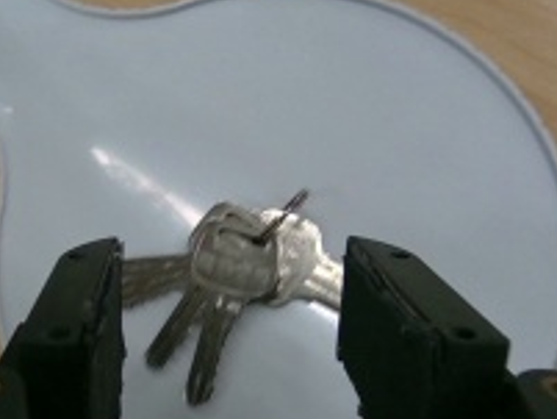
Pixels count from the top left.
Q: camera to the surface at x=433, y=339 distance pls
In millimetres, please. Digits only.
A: 76
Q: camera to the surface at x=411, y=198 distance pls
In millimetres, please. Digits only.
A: 184
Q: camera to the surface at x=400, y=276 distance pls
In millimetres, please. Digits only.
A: 92
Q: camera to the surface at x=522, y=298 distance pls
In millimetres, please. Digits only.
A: 175
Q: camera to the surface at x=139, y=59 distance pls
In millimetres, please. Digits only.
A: 196
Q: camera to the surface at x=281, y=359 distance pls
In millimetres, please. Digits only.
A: 168
